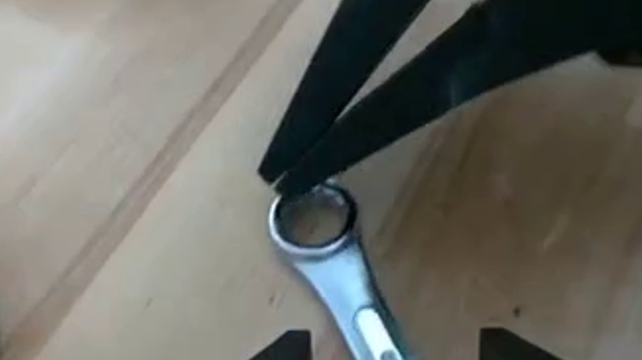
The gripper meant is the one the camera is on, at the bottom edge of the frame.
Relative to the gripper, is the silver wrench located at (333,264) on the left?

yep

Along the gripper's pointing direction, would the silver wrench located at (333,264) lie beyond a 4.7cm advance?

nope

